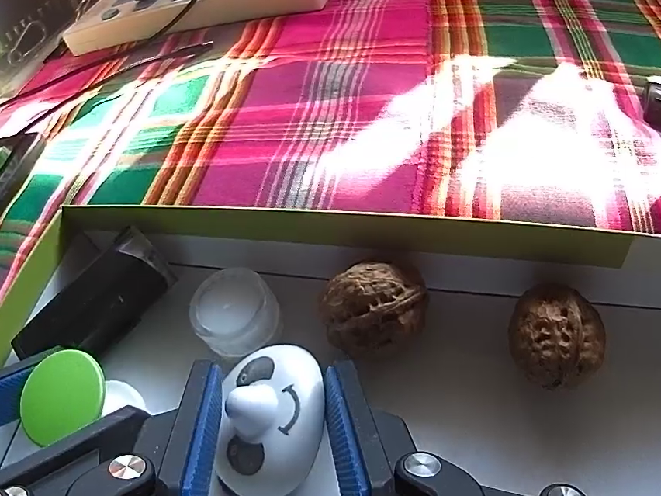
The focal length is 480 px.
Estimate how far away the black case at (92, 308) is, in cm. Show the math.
True size ≈ 2.7 cm
Endpoints: (69, 284), (121, 338)
Size in the image = √((121 − 69)² + (338 − 284)²) = 75 px
Depth = focal length × true size / size in the image = 480 × 2.7 / 75 = 17.3 cm
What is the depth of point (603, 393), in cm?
10.6
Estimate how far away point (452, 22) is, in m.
0.236
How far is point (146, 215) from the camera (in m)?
0.165
